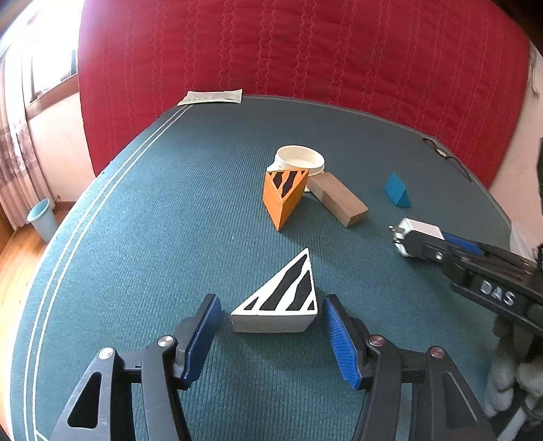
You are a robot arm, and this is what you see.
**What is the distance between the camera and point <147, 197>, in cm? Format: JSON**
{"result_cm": 18.9}

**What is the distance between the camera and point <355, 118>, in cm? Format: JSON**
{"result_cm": 46.1}

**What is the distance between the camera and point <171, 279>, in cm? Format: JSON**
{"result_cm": 13.2}

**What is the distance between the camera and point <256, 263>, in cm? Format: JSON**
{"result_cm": 14.9}

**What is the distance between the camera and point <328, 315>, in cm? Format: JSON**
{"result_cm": 10.2}

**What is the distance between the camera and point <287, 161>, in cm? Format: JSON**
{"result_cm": 22.1}

